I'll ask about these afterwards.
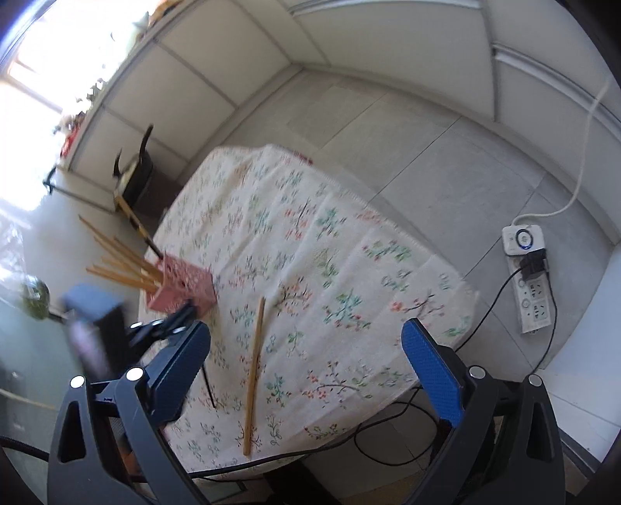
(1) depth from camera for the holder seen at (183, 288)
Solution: 12.7 inches
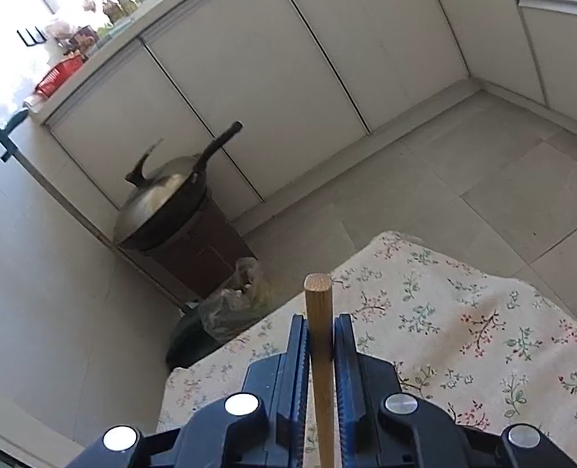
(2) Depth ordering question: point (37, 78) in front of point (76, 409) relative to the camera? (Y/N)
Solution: N
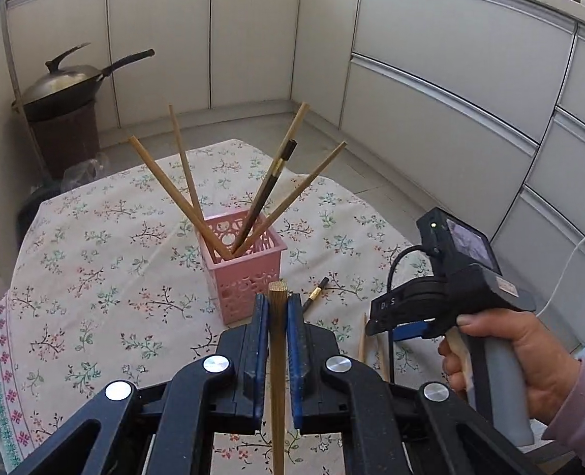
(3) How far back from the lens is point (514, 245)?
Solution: 27.2 inches
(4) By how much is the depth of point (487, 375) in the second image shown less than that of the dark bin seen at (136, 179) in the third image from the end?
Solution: 18.3 inches
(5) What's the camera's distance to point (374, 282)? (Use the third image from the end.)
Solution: 9.5 inches
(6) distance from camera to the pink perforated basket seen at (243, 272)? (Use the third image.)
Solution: 11.7 inches
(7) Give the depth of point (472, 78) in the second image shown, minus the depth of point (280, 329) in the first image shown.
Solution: 33.5 inches
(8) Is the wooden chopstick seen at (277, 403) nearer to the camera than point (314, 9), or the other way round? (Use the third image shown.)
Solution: the wooden chopstick seen at (277, 403)
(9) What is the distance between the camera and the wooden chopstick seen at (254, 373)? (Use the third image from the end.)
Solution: 11.2 inches
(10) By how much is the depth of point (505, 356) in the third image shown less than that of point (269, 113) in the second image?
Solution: 37.4 inches
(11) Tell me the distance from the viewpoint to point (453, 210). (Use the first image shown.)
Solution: 18.1 inches
